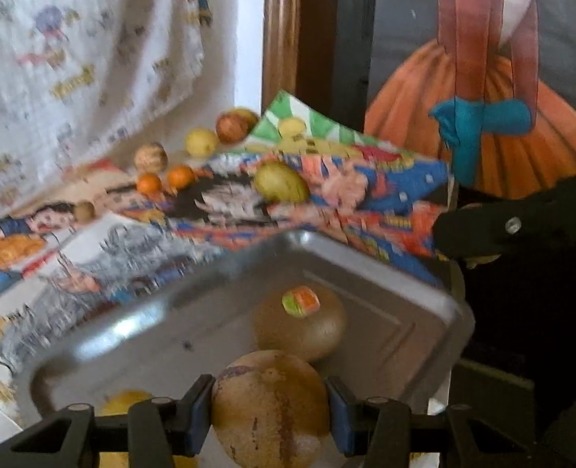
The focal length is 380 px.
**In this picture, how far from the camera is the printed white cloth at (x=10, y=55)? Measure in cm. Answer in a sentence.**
Relative to the camera, the printed white cloth at (x=10, y=55) sits at a depth of 31.5 centimetres.

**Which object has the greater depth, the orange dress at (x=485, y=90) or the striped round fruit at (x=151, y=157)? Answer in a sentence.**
Between the orange dress at (x=485, y=90) and the striped round fruit at (x=151, y=157), the one lying at greater depth is the orange dress.

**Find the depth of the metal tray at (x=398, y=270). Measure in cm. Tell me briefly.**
The depth of the metal tray at (x=398, y=270) is 33.0 centimetres.

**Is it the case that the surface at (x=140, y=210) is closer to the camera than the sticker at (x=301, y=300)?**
no

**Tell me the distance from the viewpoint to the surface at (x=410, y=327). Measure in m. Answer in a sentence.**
Looking through the camera, the surface at (x=410, y=327) is about 0.285 metres away.

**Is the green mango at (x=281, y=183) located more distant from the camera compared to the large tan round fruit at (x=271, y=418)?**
yes

